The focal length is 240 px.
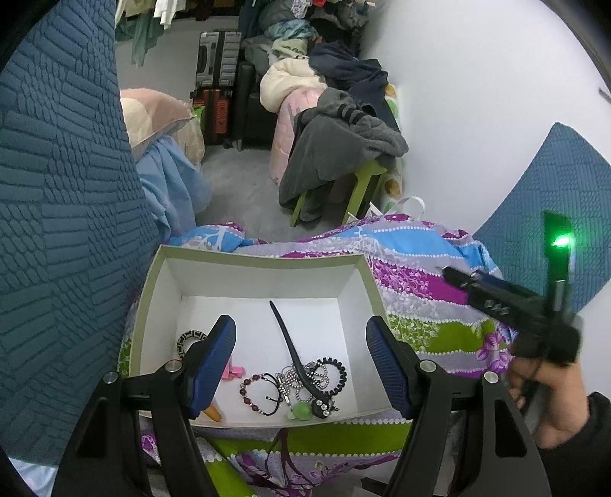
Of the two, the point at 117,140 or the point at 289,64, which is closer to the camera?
the point at 117,140

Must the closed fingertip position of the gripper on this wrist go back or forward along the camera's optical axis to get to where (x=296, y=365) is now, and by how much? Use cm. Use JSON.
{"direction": "forward", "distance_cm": 14.0}

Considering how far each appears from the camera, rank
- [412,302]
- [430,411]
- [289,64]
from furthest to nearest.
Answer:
[289,64] > [412,302] > [430,411]

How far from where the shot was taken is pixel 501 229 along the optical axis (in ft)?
1.42

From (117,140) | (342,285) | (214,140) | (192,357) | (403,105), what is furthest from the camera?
(214,140)

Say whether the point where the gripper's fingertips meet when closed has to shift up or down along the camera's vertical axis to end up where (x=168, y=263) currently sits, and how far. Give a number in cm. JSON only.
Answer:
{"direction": "up", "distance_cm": 2.6}

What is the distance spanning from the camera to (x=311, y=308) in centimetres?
33.8

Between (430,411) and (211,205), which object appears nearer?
(430,411)

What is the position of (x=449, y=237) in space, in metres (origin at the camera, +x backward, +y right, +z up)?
(-0.526, 0.391, 0.049)

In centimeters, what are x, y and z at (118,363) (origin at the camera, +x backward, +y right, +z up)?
(-16.3, -17.8, -10.5)

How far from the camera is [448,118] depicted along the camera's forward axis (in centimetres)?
60.8

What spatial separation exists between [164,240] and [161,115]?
226mm

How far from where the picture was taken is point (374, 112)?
2.433 feet

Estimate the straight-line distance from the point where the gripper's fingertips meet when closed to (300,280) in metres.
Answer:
0.16

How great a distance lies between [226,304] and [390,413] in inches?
10.79

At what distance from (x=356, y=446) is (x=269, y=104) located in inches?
52.72

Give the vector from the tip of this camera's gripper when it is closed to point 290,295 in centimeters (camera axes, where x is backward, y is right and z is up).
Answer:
(-19.9, -1.3, -2.0)

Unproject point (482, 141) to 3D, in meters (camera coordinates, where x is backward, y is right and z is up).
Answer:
(-0.493, 0.556, 0.352)

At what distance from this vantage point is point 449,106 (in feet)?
1.92

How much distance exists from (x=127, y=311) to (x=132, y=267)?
5.6 cm

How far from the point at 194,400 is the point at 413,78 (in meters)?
1.18

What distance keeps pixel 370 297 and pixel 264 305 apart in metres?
0.15

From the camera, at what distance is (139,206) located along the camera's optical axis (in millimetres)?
262

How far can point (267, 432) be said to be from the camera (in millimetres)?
214

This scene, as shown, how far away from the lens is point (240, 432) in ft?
0.68

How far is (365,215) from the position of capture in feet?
2.75

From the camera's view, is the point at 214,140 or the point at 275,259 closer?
the point at 275,259
